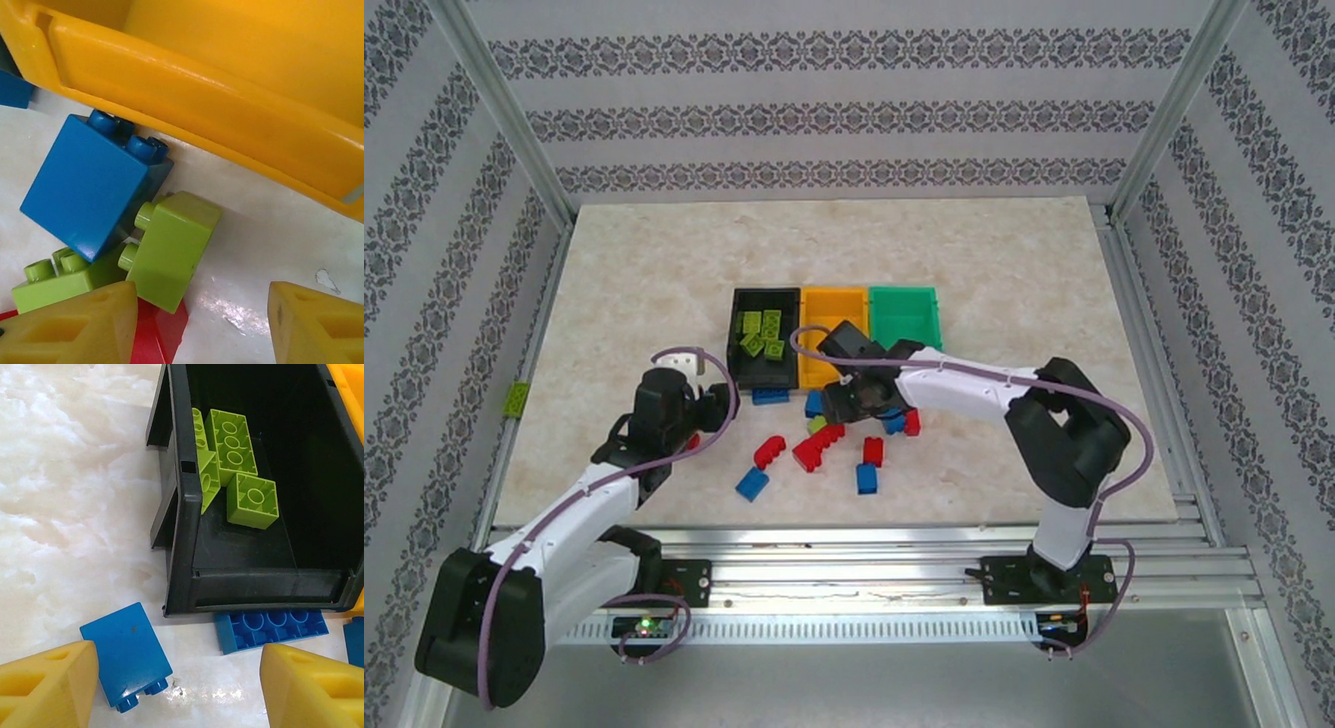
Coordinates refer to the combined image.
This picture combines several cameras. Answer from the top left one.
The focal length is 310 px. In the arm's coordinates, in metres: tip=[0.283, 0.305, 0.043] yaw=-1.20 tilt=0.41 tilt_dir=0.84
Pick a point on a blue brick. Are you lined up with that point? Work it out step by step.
Blue brick: pixel (93, 186)
Where the gripper would land: (217, 260)
Offset right in the picture ≈ -0.035 m
Offset up in the picture ≈ 0.033 m
Picture right, in the arm's axes = (cos(yaw), sin(yaw)) = (cos(-1.20), sin(-1.20)) = (0.362, -0.932)
Picture up, in the arm's axes = (-sin(yaw), cos(yaw)) = (0.932, 0.362)
Move = offset right × picture right + offset up × picture up = -0.035 × (0.362, -0.932) + 0.033 × (0.932, 0.362) = (0.018, 0.045) m
Goal = tip + move = (0.283, 0.305) + (0.018, 0.045) = (0.301, 0.350) m
Distance to move = √(0.018² + 0.045²) = 0.048 m
Lined up (within 0.02 m)? 0.048 ≥ 0.02, so no
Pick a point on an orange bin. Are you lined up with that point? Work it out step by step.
Orange bin: pixel (209, 93)
Where the gripper would land: (217, 260)
Offset right in the picture ≈ 0.004 m
Offset up in the picture ≈ 0.058 m
Picture right, in the arm's axes = (cos(yaw), sin(yaw)) = (cos(-1.20), sin(-1.20)) = (0.362, -0.932)
Picture up, in the arm's axes = (-sin(yaw), cos(yaw)) = (0.932, 0.362)
Move = offset right × picture right + offset up × picture up = 0.004 × (0.362, -0.932) + 0.058 × (0.932, 0.362) = (0.056, 0.017) m
Goal = tip + move = (0.283, 0.305) + (0.056, 0.017) = (0.339, 0.322) m
Distance to move = √(0.056² + 0.017²) = 0.059 m
Lined up (within 0.02 m)? 0.059 ≥ 0.02, so no
